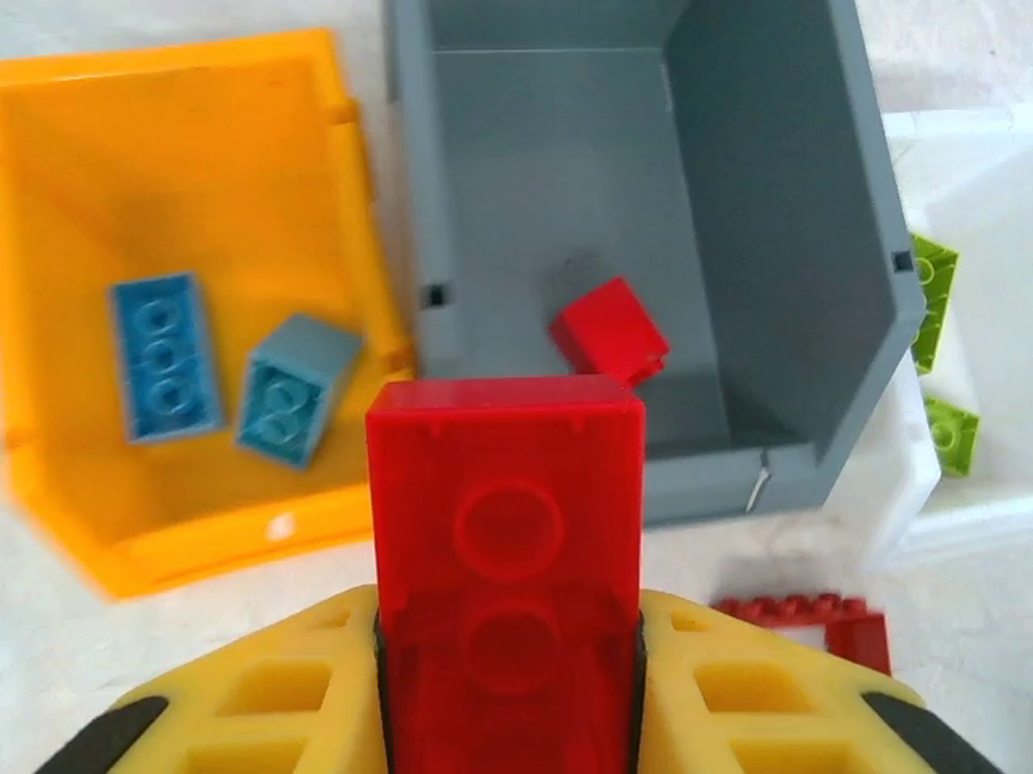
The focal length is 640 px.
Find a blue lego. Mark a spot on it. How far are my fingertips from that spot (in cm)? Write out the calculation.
Where the fingertips would meet: at (512, 628), depth: about 9.3 cm
Blue lego: at (170, 391), depth: about 24.5 cm
Ahead = object depth - fingertip depth = 24.5 - 9.3 = 15.2 cm
Right of the fingertips: about -13.2 cm
Down from the fingertips: about -3.4 cm
Total distance = sqrt(ahead^2 + right^2 + down^2) = sqrt(15.2^2 + (-13.2)^2 + (-3.4)^2) = 20.4 cm
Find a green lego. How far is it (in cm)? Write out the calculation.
Pixel: (933, 258)
Opposite edges: (935, 244), (935, 357)
Apparent span = 357 - 244 = 113 px
Physical span: about 5.6 cm
Depth = focal length * physical span / apparent span = 640 * 5.6 / 113 = 31.7 cm
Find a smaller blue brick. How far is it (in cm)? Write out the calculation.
Pixel: (299, 370)
Opposite edges: (262, 452), (318, 322)
Apparent span = sqrt((318 - 262)^2 + (452 - 322)^2) = 142 px
Physical span: about 5.7 cm
Depth = focal length * physical span / apparent span = 640 * 5.7 / 142 = 25.7 cm
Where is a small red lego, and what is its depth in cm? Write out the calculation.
Pixel: (604, 334)
Opposite edges: (581, 298), (638, 383)
Apparent span = sqrt((638 - 581)^2 + (383 - 298)^2) = 102 px
Physical span: about 4.2 cm
Depth = focal length * physical span / apparent span = 640 * 4.2 / 102 = 26.4 cm
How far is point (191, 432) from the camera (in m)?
0.243
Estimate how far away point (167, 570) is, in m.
0.223
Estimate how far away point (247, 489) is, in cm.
26.2
